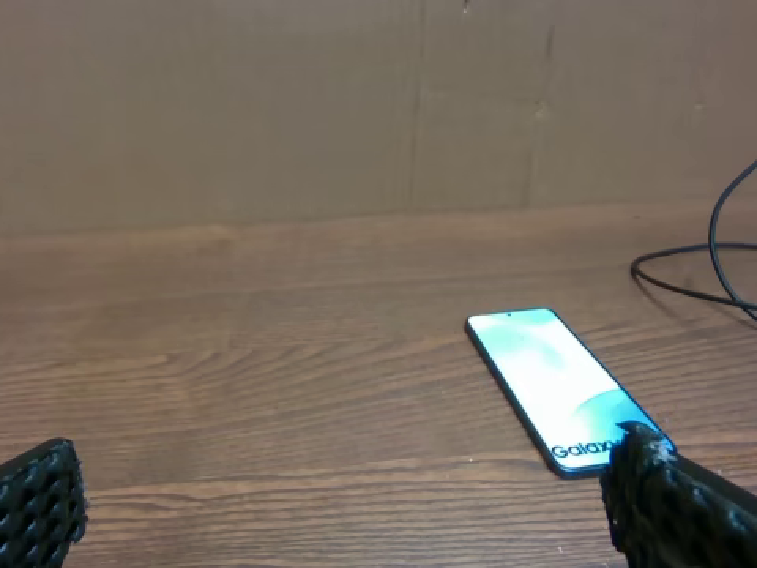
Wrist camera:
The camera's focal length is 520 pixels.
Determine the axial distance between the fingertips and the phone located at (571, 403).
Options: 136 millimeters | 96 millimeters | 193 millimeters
193 millimeters
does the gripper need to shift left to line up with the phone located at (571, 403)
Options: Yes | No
No
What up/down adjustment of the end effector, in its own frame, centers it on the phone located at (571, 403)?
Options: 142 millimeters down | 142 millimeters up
142 millimeters down
